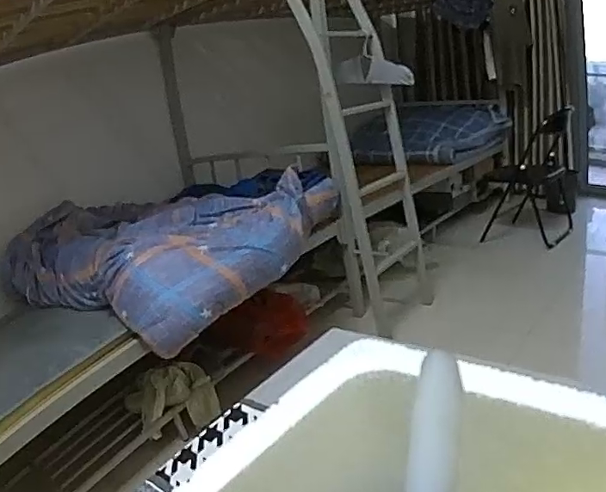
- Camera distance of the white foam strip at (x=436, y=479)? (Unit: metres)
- 0.11 metres
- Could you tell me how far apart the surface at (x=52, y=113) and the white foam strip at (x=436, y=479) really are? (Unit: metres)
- 2.42 metres
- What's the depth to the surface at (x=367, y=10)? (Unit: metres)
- 3.24 metres
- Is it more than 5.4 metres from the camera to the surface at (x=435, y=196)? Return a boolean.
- false
